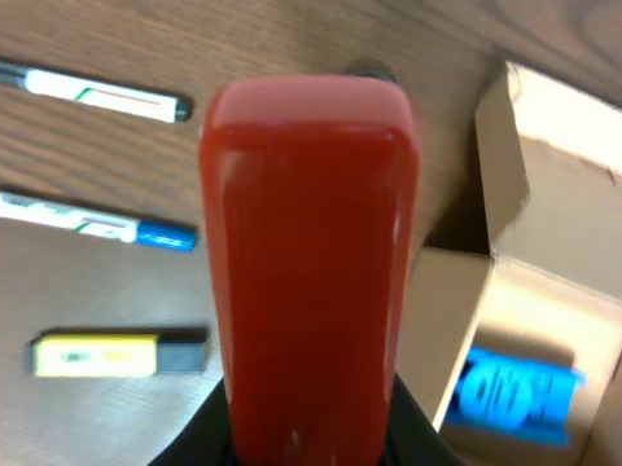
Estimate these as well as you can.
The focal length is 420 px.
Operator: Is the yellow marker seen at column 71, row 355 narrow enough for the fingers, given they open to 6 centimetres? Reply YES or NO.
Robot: YES.
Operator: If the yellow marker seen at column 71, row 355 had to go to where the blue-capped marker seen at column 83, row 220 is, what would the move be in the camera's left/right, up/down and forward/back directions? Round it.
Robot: 1 centimetre right, 9 centimetres up, 0 centimetres back.
